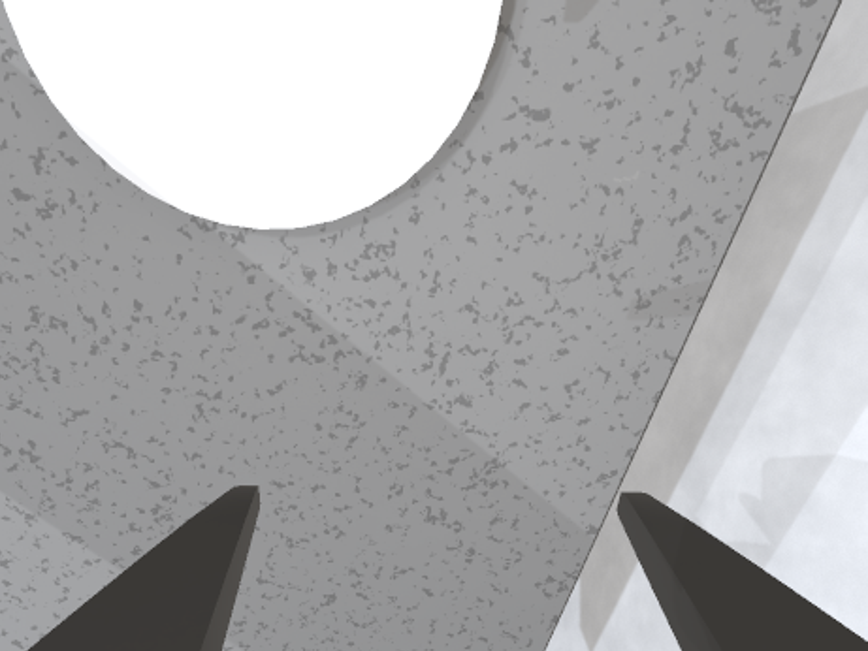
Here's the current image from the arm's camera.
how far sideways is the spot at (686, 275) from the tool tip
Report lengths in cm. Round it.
6 cm to the right

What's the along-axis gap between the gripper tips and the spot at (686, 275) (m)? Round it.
Around 0.06 m

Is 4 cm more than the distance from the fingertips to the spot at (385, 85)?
No

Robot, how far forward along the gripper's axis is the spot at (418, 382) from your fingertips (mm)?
Around 56 mm

